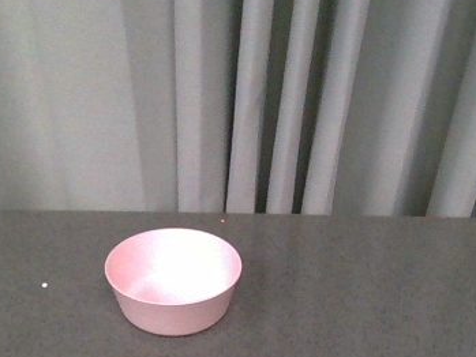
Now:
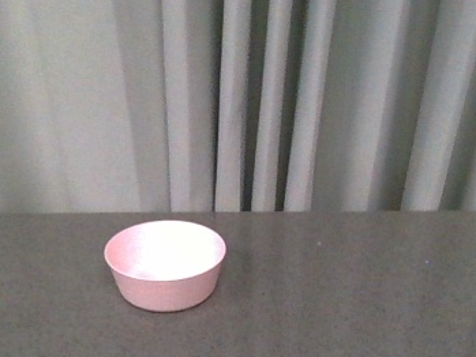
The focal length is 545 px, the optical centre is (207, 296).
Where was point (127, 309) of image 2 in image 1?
[130, 332]
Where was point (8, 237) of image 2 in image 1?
out of view
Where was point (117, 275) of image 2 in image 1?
[119, 295]
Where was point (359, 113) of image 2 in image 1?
[390, 109]
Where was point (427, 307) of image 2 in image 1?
[465, 335]
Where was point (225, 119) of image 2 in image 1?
[242, 113]
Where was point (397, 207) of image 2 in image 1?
[425, 211]
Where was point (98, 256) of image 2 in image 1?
[98, 266]
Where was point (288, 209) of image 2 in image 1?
[307, 210]
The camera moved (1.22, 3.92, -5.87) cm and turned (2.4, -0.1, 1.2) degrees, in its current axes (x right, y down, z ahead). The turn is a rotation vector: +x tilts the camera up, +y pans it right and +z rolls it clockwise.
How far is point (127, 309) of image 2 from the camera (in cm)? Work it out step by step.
Match in image 1: (130, 332)
Lens distortion: small
With the camera's turn undone = (130, 332) rotated by (-2.4, 0.1, -1.2) degrees = (132, 357)
Parallax in y = 357 - 309 = 48 px
Pixels from centre = 357 - 296 = 61 px
Depth = (focal length * move down - pixels from centre * move ahead) / parallax = (545 * 3.92 - 61 * (-5.87)) / 48 = (2136.4 - (-358.07)) / 48 = 2494.47 / 48 = 52.0 cm
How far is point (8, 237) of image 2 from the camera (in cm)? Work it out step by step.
Match in image 1: out of view, so can't triangulate
Estimated depth: about 66.1 cm
